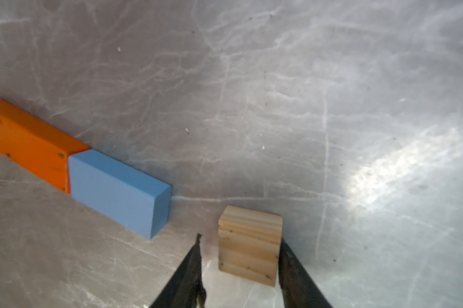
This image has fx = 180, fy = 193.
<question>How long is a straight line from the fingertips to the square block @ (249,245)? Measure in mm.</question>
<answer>15 millimeters.</answer>
